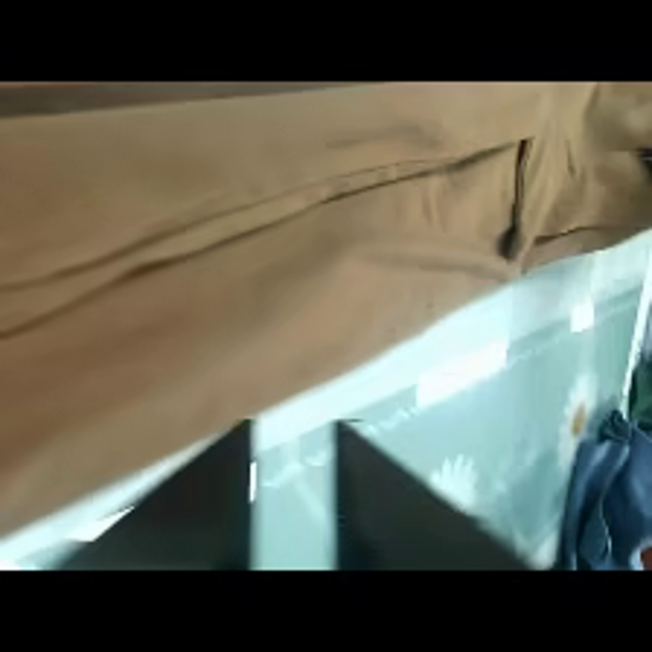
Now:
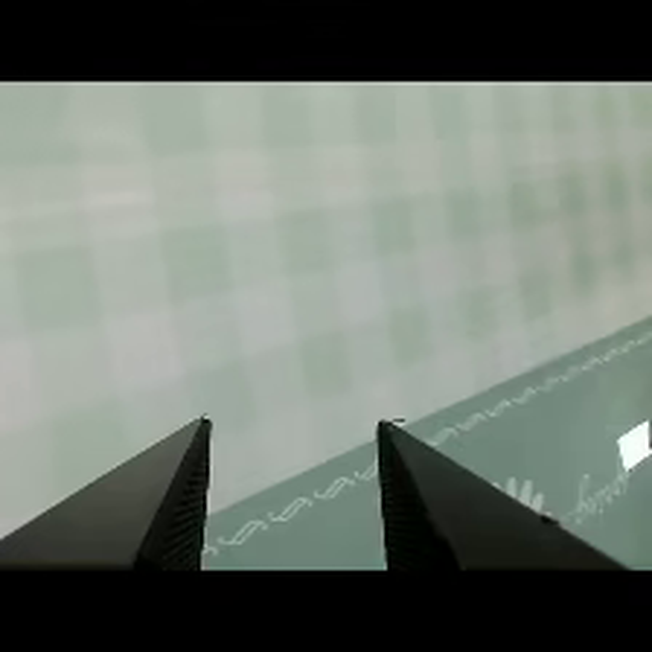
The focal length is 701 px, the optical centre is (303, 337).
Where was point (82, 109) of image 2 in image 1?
out of view
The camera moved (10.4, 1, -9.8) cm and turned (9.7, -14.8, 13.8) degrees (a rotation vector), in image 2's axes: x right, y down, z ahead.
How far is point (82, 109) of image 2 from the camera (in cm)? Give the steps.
Match in image 1: out of view, so can't triangulate
Estimated depth: about 35.2 cm
